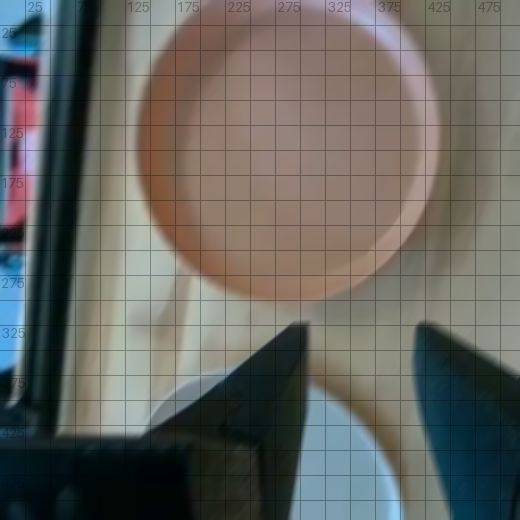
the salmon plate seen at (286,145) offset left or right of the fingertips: 0.034 m left
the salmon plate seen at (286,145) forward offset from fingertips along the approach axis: 0.199 m
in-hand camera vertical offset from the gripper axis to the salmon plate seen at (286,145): 0.026 m up
